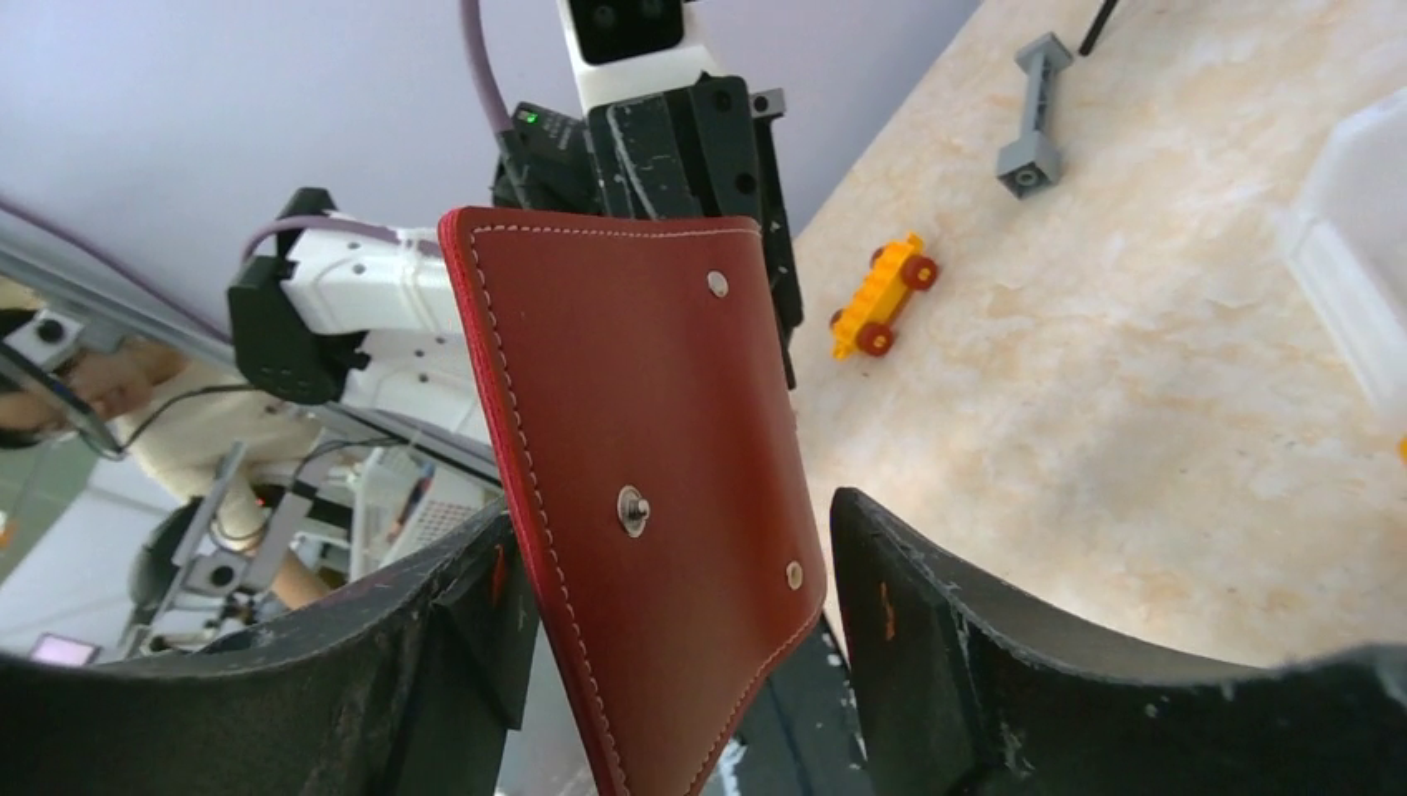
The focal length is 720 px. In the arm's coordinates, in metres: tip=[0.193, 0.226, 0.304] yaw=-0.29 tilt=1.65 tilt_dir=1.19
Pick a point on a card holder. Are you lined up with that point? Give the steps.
Card holder: at (613, 305)
Where the gripper would land if it went straight down: (782, 553)
Error right in the image ≈ 0.028 m (measured in the arm's xy plane; from this camera angle, the point appears left of the landing spot)
Error up in the image ≈ 0.005 m
Image right, in the arm's axes = (cos(yaw), sin(yaw)) = (cos(-0.29), sin(-0.29)) = (0.958, -0.286)
Image up, in the arm's axes = (-sin(yaw), cos(yaw)) = (0.286, 0.958)
Move = error right * image right + error up * image up = 0.028 * (0.958, -0.286) + 0.005 * (0.286, 0.958) = (0.028, -0.003) m
Target = tip + move = (0.193, 0.226) + (0.028, -0.003) = (0.221, 0.223) m
Distance to move = sqrt(0.028^2 + (-0.003)^2) = 0.028 m
Lined up (within 0.02 m)? 0.028 >= 0.02, so no
